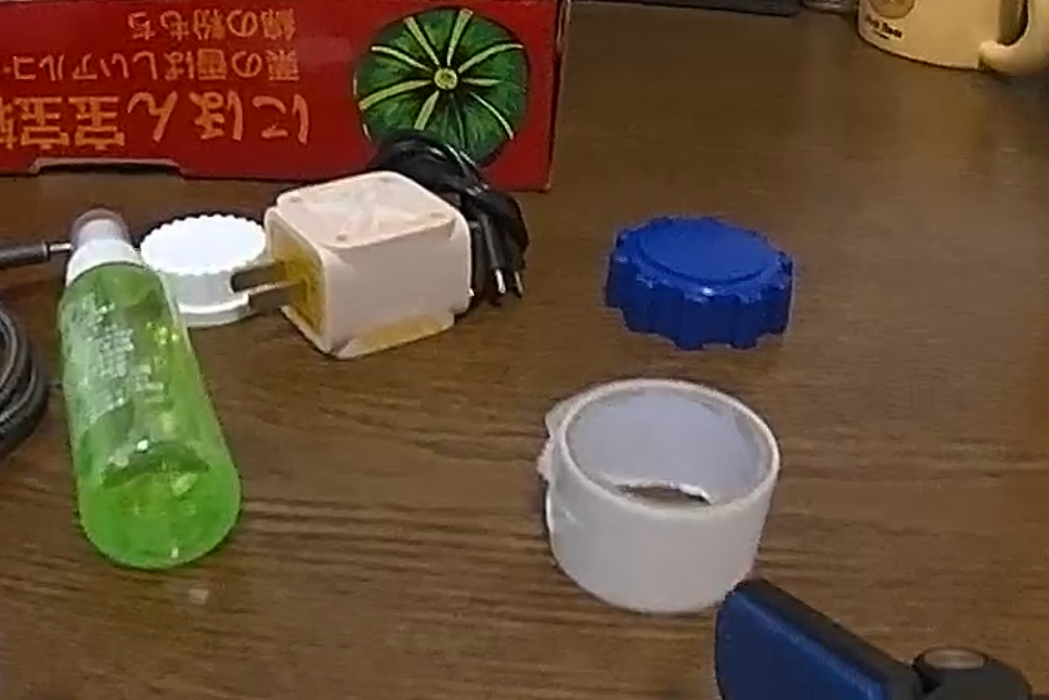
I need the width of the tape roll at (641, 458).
About 4.4 cm, judging by the image.
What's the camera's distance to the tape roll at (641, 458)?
Looks like 22.9 cm.
